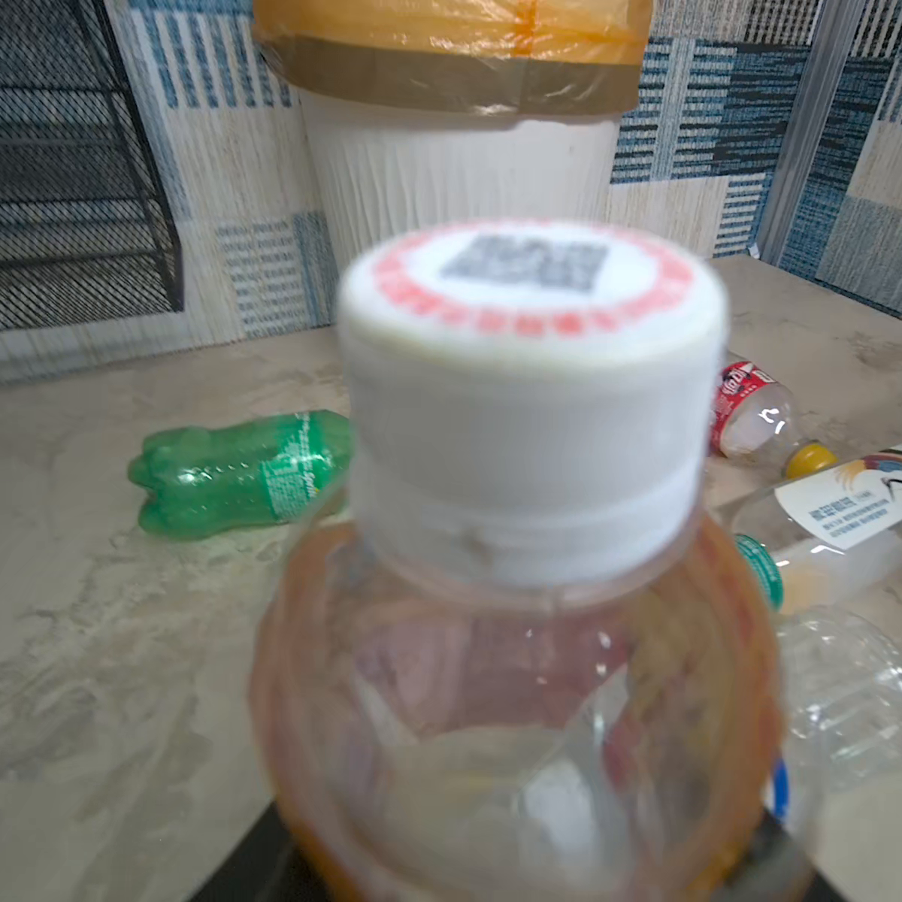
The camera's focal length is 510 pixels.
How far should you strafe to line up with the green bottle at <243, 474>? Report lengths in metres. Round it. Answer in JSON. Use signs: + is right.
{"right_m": -0.15}
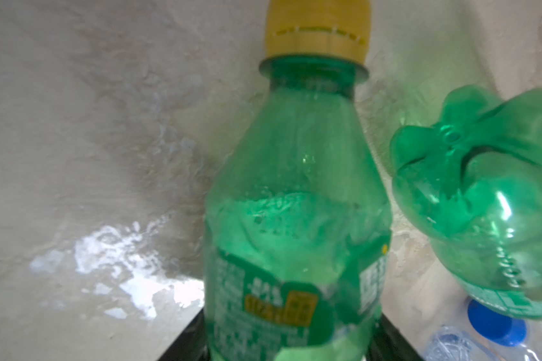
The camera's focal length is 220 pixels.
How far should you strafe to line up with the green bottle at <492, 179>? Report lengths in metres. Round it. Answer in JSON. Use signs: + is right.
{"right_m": 0.06}
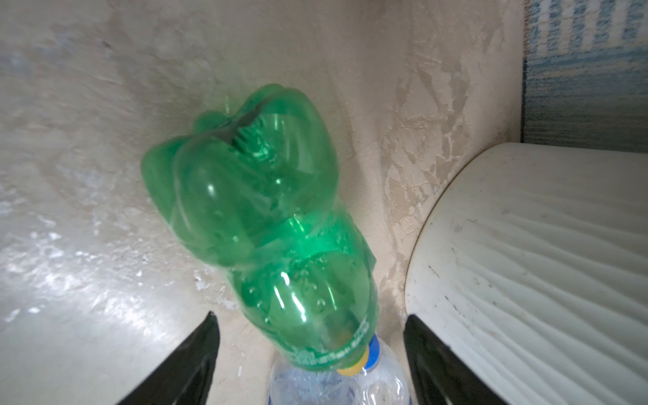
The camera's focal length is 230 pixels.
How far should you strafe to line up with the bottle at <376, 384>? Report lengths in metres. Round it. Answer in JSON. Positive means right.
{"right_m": 0.05}
